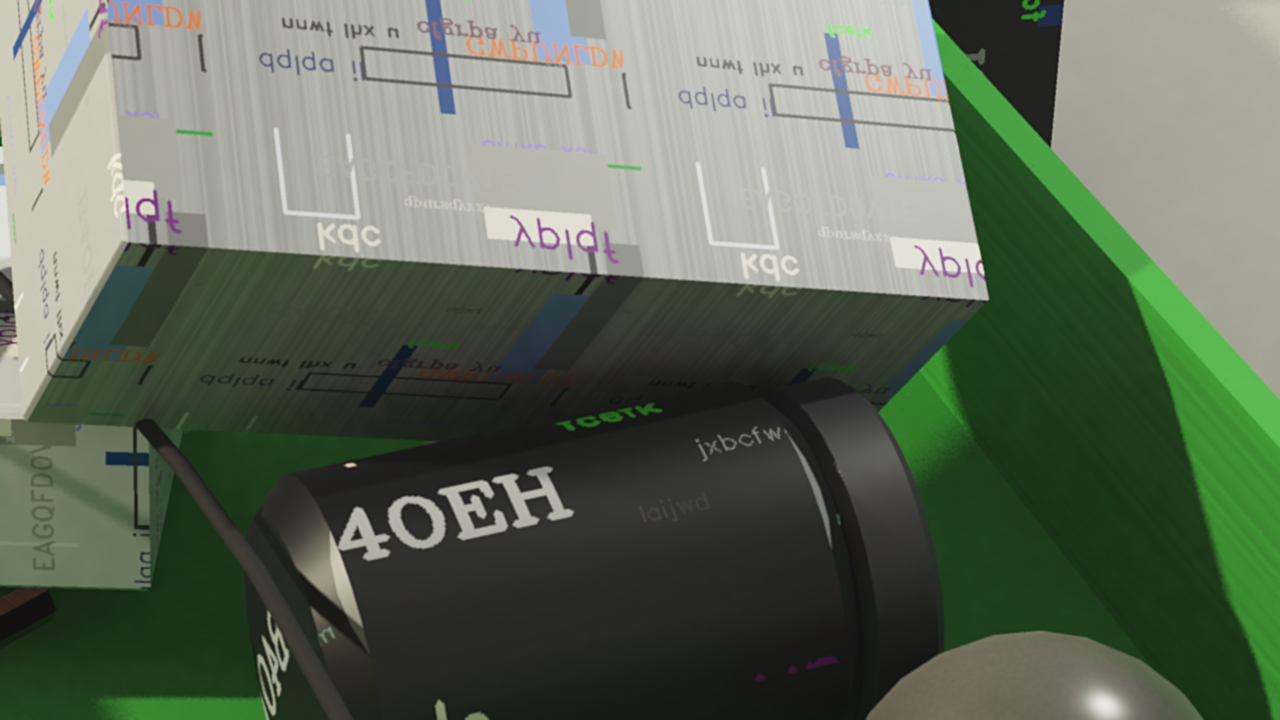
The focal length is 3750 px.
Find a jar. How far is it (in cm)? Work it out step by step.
Pixel: (610, 567)
Opposite edges: (269, 572), (933, 544)
Apparent span = √((933 - 269)² + (572 - 544)²) = 665 px
Physical span ≈ 11.2 cm
Distance = focal length × physical span / apparent span = 3750 × 11.2 / 665 = 63.2 cm
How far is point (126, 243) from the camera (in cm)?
59.6
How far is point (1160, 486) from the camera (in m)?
0.680
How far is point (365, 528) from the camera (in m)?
0.614
